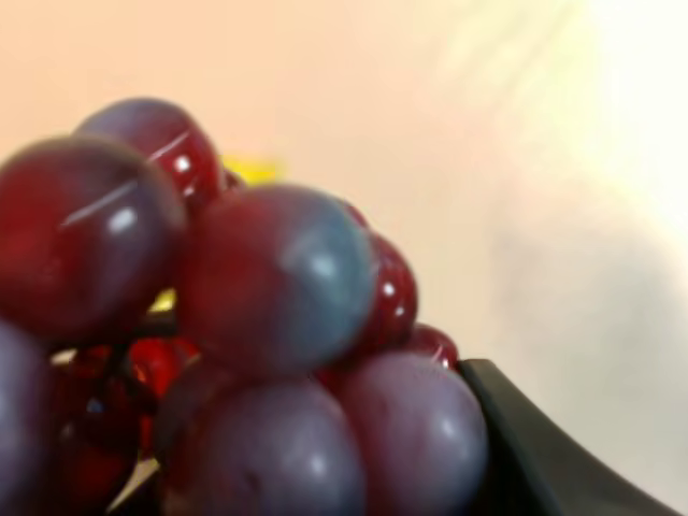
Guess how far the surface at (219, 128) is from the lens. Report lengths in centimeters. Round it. 31 cm.
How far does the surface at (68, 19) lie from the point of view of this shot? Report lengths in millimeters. 289 mm.
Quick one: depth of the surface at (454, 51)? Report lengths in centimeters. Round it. 39 cm.
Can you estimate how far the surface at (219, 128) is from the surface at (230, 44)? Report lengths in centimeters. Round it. 5 cm.
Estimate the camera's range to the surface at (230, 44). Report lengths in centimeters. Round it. 33 cm.
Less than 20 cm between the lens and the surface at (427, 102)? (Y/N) N.
